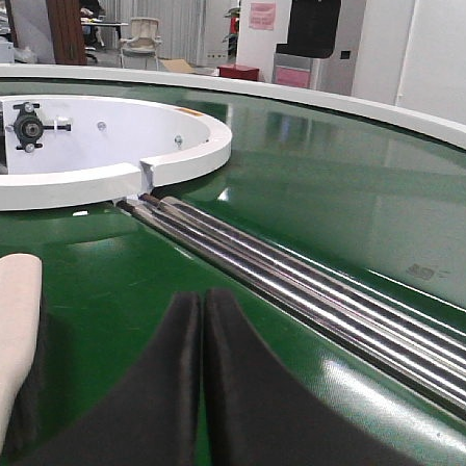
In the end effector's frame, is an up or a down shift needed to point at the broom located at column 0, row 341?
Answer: For pointing at the broom located at column 0, row 341, the required vertical shift in the gripper's frame is down.
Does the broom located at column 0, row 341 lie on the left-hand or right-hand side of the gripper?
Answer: Horizontally, the broom located at column 0, row 341 is offset from the gripper to the left.
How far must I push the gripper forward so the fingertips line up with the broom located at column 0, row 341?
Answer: In the pointing direction, the distance still to close between the jaws and the broom located at column 0, row 341 is 151 mm.
